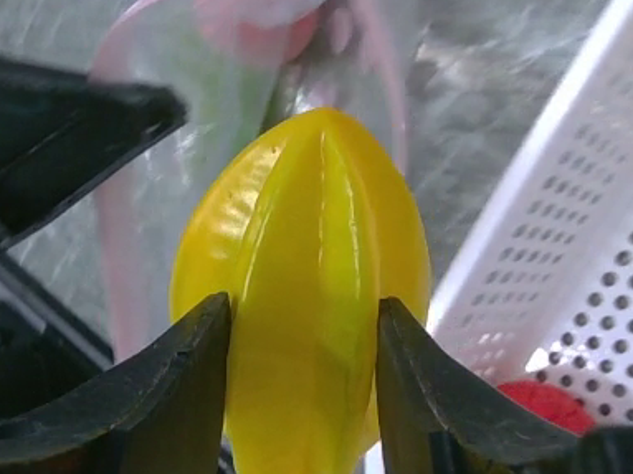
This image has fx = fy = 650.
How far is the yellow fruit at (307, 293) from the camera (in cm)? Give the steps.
Actual size ~ 7.3 cm
Edges: (248, 148), (369, 443)
Size in pixels = sqrt((369 - 248)**2 + (443 - 148)**2) = 319 px
Depth = focal length * actual size / size in pixels = 650 * 7.3 / 319 = 14.9 cm
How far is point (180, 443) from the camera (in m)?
0.095
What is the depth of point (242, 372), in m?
0.143
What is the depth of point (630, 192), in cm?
30.0
